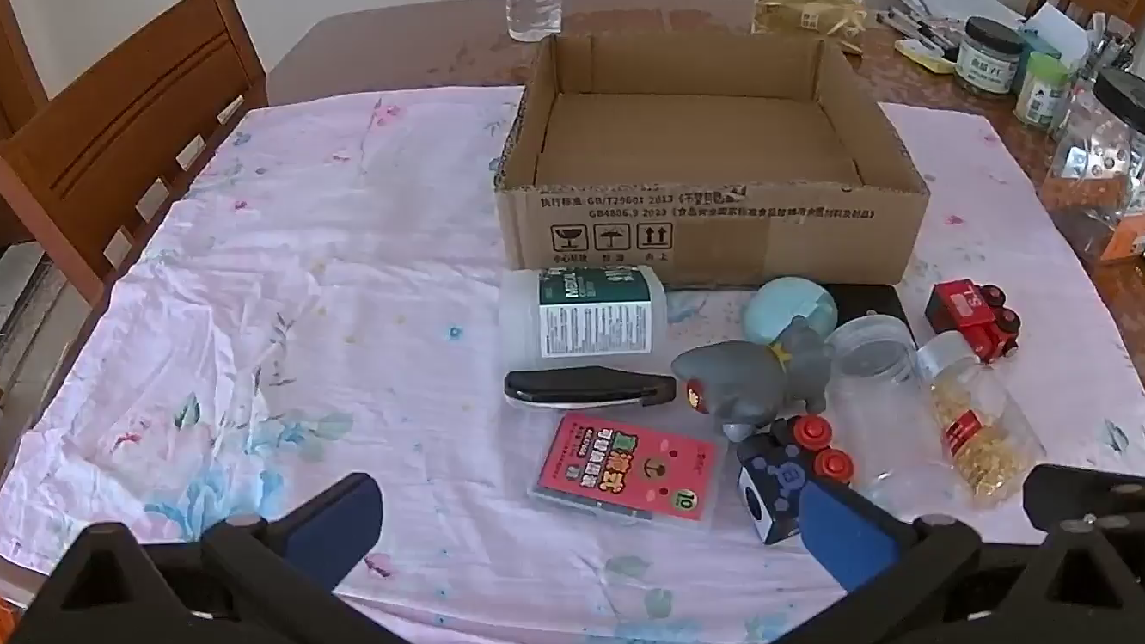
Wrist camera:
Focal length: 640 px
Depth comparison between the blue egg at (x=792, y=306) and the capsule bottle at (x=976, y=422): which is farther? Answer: the blue egg
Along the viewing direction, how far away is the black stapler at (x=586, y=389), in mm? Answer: 315 mm
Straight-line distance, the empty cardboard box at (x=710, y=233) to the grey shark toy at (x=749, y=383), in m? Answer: 0.099 m
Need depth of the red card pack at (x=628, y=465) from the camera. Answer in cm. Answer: 29.8 cm
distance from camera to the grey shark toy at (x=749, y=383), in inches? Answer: 11.6 in
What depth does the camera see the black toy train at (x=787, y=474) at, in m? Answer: 0.273 m
